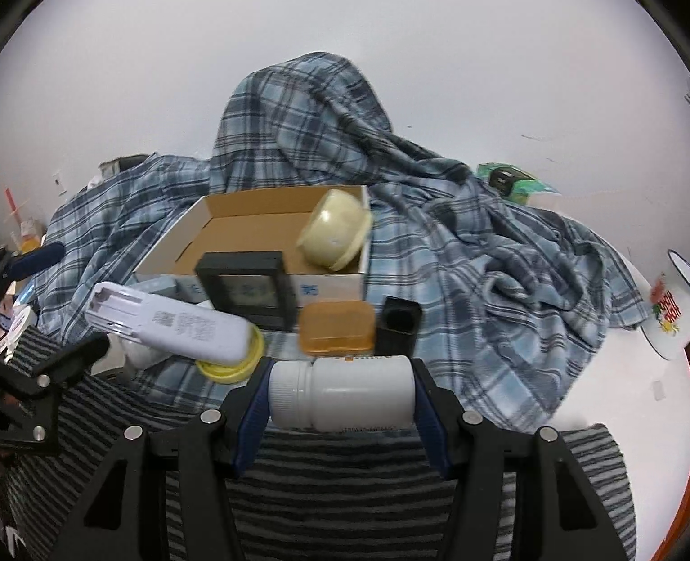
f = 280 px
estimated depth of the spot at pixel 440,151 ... 48 centimetres
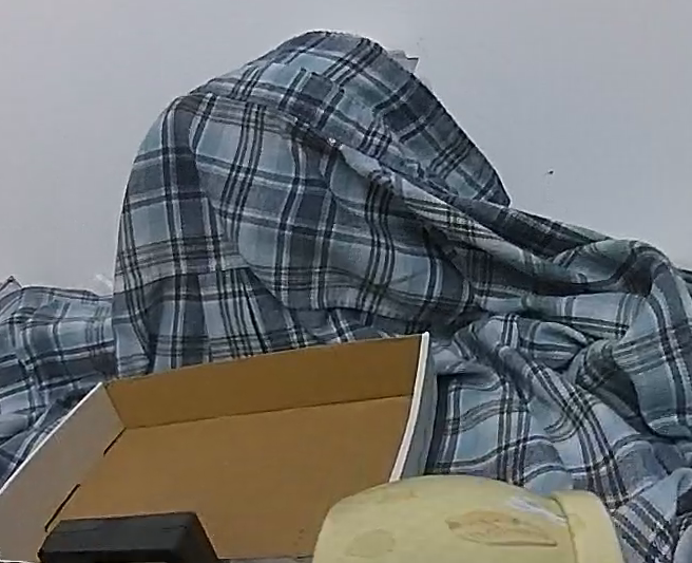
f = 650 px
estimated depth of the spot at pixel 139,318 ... 46 centimetres
